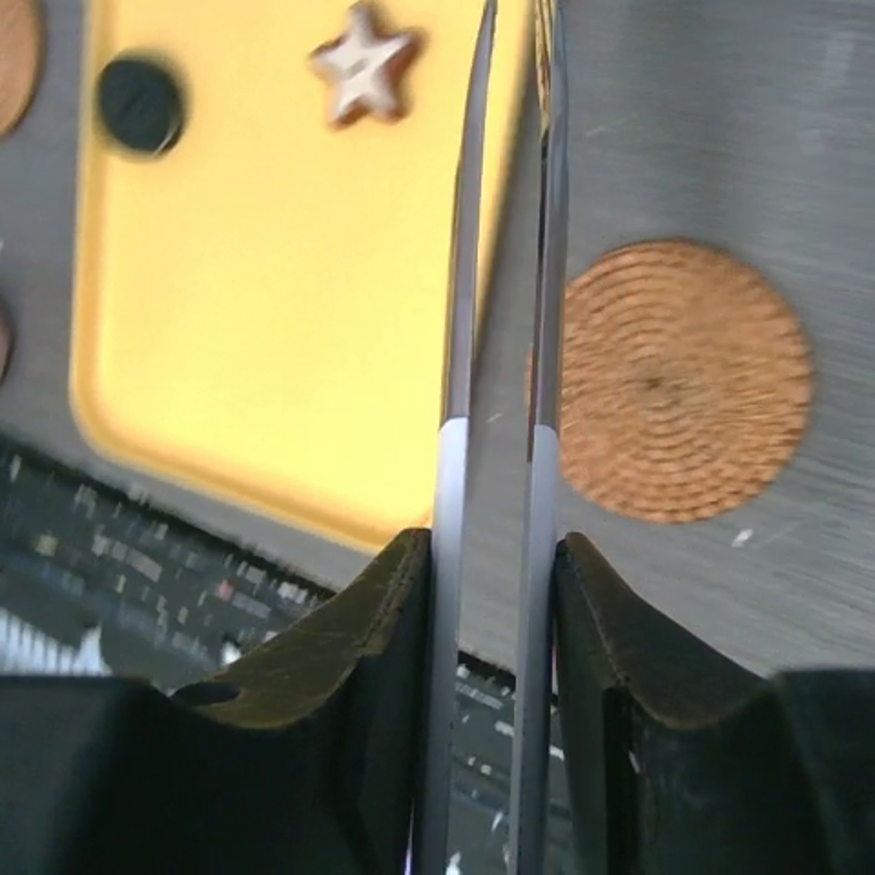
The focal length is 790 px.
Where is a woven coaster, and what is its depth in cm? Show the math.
Position in the image: (688, 372)
Edges: (687, 243), (687, 522)
Span in the image = 522 - 243 = 279 px
Physical span ≈ 10.5 cm
Depth = focal length * physical span / span in the image = 790 * 10.5 / 279 = 29.7 cm
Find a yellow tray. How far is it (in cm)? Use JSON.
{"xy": [265, 241], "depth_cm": 35.9}
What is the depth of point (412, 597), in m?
0.11
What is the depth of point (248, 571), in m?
0.40
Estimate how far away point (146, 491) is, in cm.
42.1
